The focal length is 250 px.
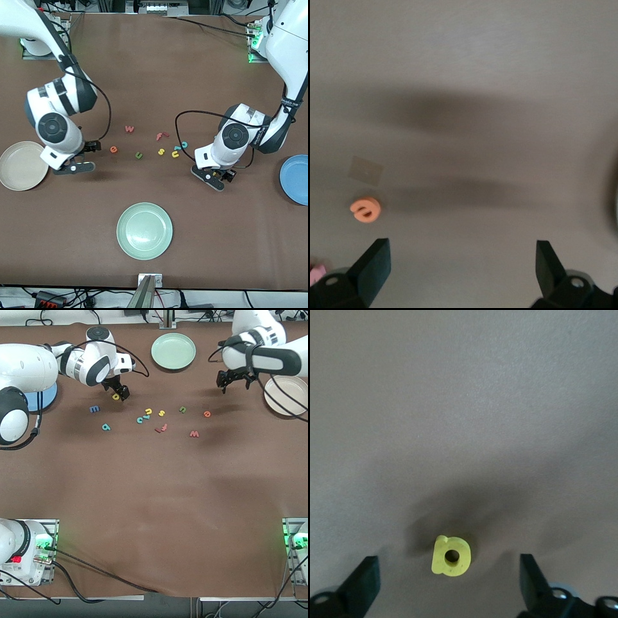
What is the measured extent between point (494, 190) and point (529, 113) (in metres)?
0.084

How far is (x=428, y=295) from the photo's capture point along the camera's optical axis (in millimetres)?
290

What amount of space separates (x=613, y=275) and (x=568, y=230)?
9.1 centimetres

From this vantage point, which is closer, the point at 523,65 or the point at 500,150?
the point at 523,65

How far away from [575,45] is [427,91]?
5.35 inches

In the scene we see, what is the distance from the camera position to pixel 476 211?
257 mm

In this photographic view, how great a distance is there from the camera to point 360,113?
22.9 centimetres

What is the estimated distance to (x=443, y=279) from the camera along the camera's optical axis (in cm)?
28.3

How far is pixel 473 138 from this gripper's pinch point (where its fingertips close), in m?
0.103

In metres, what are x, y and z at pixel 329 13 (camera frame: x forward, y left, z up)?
(0.205, 0.107, 0.112)

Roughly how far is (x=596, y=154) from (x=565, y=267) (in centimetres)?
13.9

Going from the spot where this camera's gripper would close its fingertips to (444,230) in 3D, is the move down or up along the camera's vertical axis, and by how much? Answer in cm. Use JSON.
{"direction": "down", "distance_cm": 2.1}

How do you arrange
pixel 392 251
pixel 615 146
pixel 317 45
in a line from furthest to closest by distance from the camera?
pixel 392 251
pixel 615 146
pixel 317 45

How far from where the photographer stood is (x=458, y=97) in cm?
22.4

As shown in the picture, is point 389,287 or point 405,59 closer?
point 405,59

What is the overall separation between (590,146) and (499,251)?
148 mm

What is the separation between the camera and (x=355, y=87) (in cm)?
22.2

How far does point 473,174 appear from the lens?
0.245 meters

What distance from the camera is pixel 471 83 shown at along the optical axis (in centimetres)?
22.0

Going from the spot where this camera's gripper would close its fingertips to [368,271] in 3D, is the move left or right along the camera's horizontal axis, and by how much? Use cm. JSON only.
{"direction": "left", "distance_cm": 4.8}

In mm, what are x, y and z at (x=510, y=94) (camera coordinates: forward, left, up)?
(222, -42, 54)

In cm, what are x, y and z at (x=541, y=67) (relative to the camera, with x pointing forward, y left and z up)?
(21.5, -6.9, 7.6)

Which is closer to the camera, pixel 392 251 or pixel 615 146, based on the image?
pixel 615 146

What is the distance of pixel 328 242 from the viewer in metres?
0.269

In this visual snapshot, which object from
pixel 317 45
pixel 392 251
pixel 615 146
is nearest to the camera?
pixel 317 45

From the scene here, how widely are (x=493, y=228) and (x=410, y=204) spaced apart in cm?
9.1

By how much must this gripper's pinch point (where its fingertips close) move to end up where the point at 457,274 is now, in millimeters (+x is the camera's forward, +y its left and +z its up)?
(117, 8, -76)
